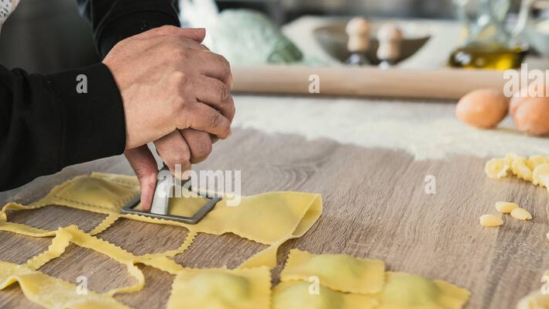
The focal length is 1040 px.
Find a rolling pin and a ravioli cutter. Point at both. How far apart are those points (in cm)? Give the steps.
Rolling pin: pixel (379, 82), depth ≈ 96.2 cm
Ravioli cutter: pixel (168, 196), depth ≈ 68.6 cm
Difference in the image plane ≈ 21.8 cm
Depth difference = 96.2 - 68.6 = 27.6 cm
Total distance = sqrt(difference in the image plane^2 + depth difference^2) = sqrt(21.8^2 + 27.6^2) = 35.2 cm
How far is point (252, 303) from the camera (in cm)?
56.8
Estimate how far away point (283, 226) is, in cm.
66.0
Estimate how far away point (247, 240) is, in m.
0.66
